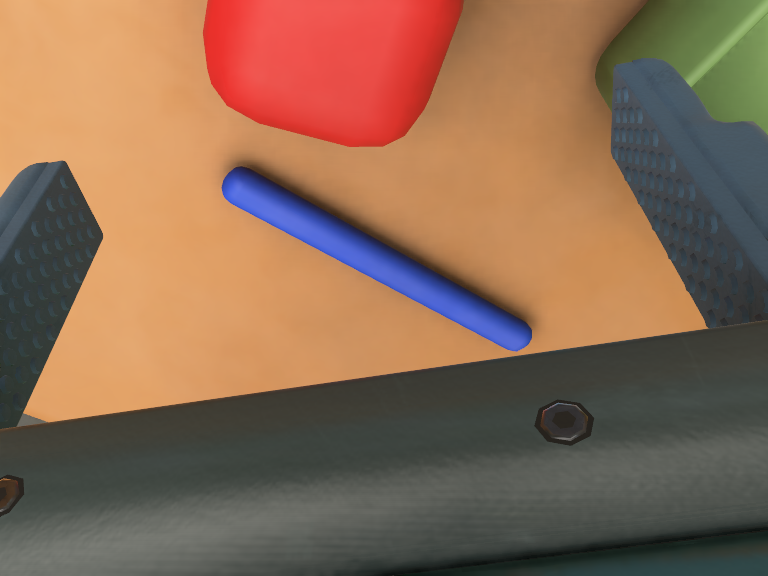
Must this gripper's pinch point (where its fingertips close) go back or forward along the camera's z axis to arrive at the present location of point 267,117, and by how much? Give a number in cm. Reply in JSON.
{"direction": "forward", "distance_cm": 2.9}

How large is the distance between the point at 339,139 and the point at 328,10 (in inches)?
1.39

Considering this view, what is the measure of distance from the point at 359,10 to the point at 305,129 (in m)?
0.035

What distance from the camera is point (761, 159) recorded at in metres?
0.106

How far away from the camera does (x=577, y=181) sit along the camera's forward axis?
0.259 m

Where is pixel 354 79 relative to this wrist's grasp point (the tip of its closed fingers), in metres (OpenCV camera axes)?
(0.002, -0.021, 0.019)

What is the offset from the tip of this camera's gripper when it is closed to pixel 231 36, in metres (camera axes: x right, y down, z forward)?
(-0.026, -0.030, 0.015)

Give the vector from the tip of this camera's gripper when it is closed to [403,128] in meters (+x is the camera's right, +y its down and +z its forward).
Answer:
(0.014, -0.013, 0.035)

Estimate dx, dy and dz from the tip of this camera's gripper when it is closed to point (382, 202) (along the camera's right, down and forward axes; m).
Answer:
(0.008, -0.004, 0.112)

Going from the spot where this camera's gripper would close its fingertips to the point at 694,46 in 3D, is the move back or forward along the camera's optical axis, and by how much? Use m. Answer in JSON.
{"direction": "forward", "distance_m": 0.035}

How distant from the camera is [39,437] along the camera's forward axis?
69 mm

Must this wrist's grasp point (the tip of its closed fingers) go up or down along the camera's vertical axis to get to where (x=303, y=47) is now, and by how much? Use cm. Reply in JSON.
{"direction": "up", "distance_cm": 2.7}

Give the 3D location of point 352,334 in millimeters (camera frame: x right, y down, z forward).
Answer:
(-13, 20, 304)

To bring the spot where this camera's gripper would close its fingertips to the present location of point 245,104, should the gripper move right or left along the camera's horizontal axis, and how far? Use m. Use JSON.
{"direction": "left", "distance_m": 0.025}

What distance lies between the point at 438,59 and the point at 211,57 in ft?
0.179

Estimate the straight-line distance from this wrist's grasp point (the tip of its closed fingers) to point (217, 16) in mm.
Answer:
49

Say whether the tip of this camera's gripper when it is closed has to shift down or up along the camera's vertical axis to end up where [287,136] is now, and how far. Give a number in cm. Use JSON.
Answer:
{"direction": "up", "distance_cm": 2.4}

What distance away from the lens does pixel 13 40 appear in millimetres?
221

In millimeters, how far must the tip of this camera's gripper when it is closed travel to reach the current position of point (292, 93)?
31

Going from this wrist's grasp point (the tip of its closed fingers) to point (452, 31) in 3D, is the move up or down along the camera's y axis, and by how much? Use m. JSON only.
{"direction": "up", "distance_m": 0.033}
